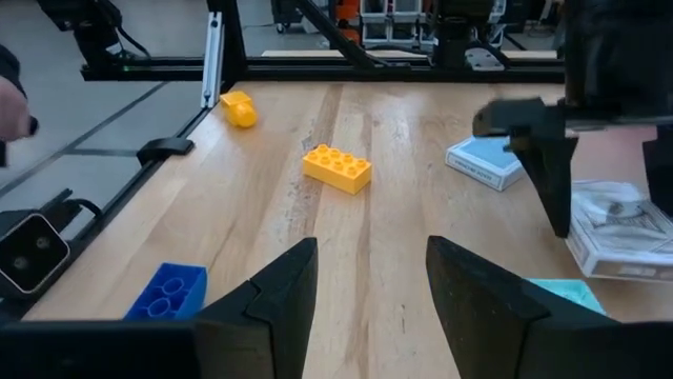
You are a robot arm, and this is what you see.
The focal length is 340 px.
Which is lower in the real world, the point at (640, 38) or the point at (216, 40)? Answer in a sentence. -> It's the point at (216, 40).
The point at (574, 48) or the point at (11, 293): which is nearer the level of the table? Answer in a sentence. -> The point at (11, 293) is lower.
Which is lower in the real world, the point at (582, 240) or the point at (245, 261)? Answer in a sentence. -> The point at (245, 261) is lower.
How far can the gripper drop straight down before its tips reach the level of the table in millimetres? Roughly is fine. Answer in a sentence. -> The tips are 119 mm up.
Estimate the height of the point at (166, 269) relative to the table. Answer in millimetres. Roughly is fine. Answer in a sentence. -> Its height is 23 mm.
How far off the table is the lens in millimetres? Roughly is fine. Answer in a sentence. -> The camera is at 200 mm.
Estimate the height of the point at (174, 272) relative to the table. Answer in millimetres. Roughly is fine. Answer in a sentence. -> It's 22 mm up.
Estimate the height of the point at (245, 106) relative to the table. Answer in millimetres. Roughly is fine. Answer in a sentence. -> It's 26 mm up.
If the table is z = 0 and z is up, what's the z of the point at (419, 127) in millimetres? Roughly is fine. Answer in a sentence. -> It's 0 mm up.
